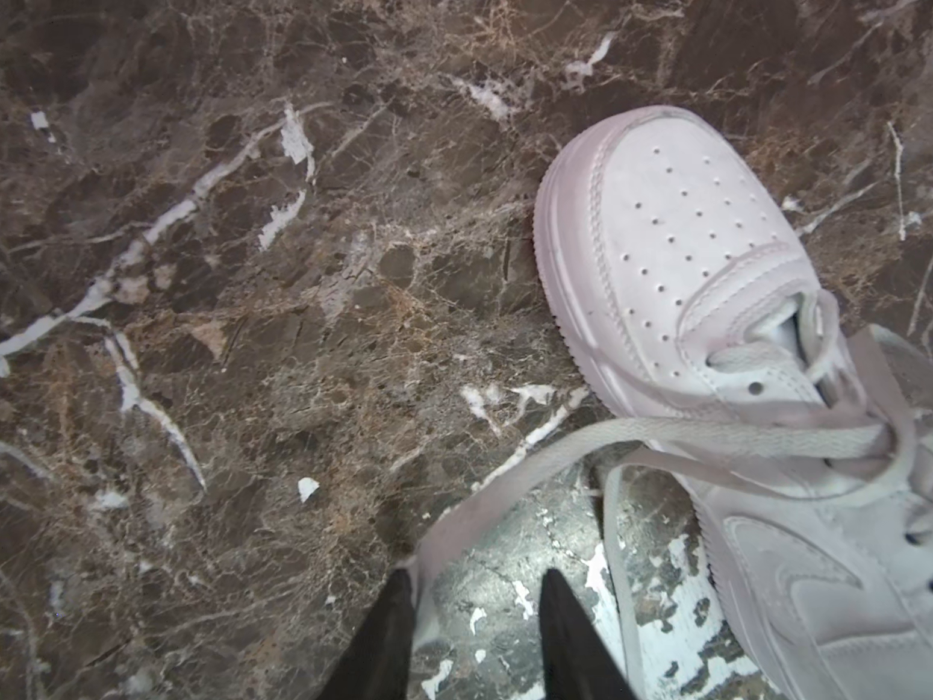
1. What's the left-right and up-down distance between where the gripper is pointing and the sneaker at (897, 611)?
12.0 centimeters to the right, then 2.2 centimeters down
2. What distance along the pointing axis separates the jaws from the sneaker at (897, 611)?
1.0 centimeters
